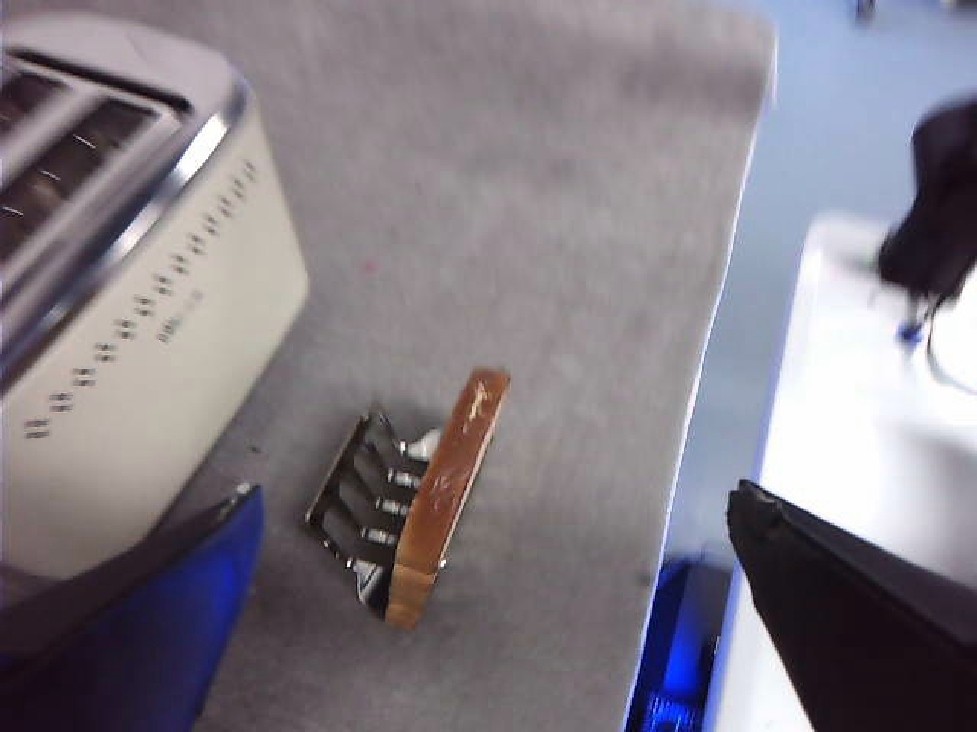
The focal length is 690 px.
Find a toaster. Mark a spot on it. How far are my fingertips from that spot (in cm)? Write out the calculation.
Where the fingertips would meet: at (499, 506), depth ≈ 13.3 cm
Toaster: at (154, 275), depth ≈ 31.6 cm
Ahead = object depth - fingertip depth = 31.6 - 13.3 = 18.3 cm
Right of the fingertips ≈ -15.6 cm
Down from the fingertips ≈ -6.9 cm
Straight-line distance = √(ahead² + right² + down²) = √(18.3² + (-15.6)² + (-6.9)²) = 25.0 cm
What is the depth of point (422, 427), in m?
0.452
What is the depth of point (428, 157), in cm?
58.2
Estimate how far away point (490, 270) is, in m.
0.521
